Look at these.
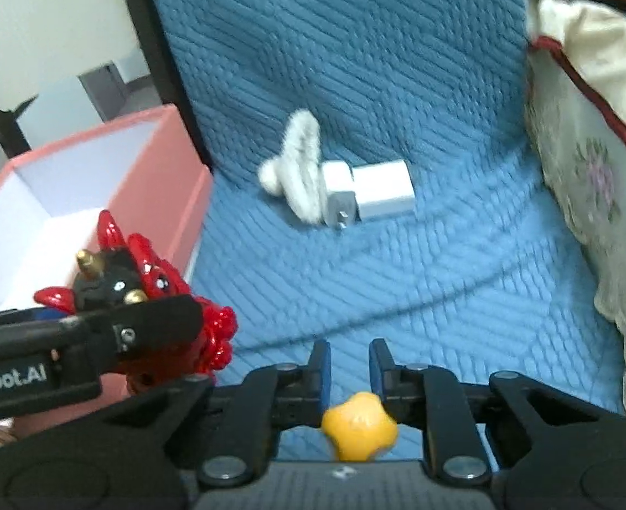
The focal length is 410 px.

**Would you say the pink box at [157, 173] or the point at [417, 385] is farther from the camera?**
pink box at [157, 173]

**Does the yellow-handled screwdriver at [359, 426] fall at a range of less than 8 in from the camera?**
yes

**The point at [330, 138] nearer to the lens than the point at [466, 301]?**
no

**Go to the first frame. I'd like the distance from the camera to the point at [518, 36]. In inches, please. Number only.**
13.0

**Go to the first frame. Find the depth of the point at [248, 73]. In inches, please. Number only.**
15.1

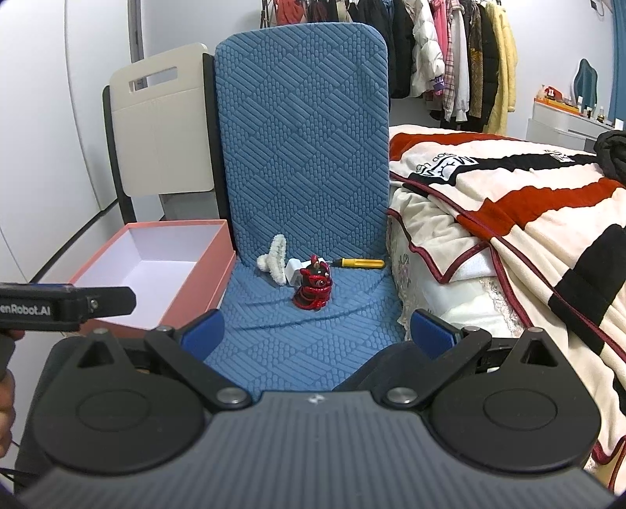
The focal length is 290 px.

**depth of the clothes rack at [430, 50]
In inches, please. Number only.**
47.7

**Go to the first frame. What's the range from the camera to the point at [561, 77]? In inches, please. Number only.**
11.7

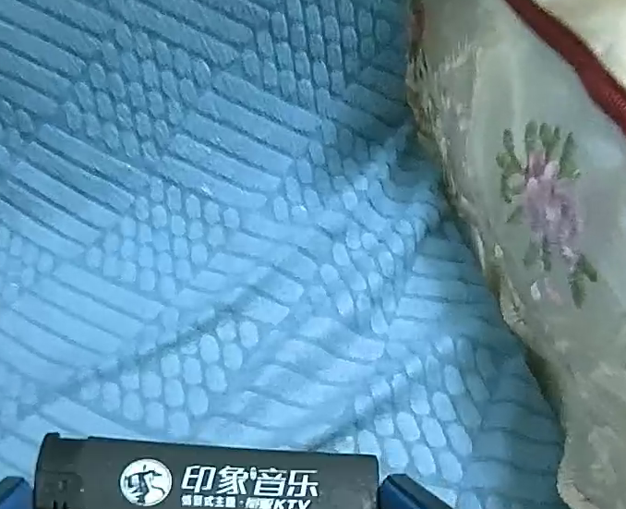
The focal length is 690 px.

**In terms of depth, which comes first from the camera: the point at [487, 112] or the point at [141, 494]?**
point at [141, 494]

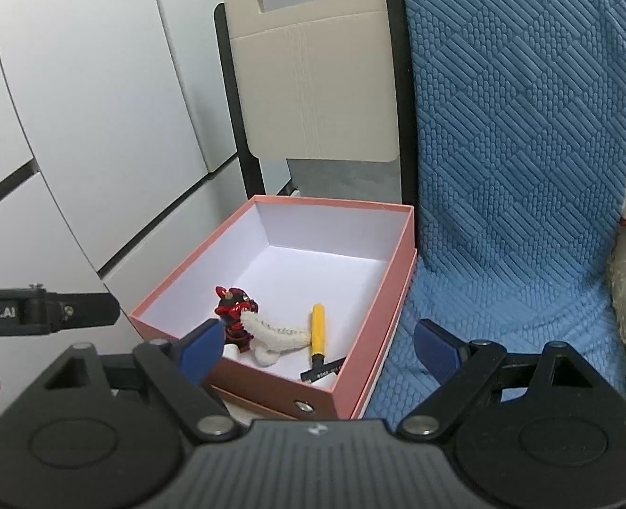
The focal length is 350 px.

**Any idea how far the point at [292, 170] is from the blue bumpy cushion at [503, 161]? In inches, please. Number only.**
29.0

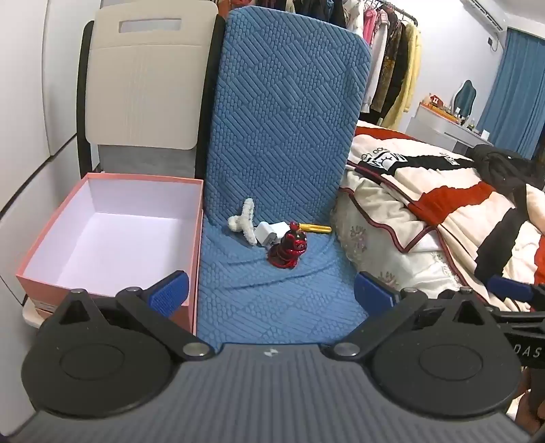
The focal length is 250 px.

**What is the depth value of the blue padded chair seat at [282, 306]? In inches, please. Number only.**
19.4

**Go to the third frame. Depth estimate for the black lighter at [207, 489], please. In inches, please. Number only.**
4.8

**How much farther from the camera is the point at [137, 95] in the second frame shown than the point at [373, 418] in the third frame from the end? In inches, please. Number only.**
8.9

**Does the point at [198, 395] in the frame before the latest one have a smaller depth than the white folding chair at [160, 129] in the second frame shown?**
yes

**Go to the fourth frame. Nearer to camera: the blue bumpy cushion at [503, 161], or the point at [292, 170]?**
blue bumpy cushion at [503, 161]

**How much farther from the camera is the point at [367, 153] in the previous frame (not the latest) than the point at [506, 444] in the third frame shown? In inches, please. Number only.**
10.9

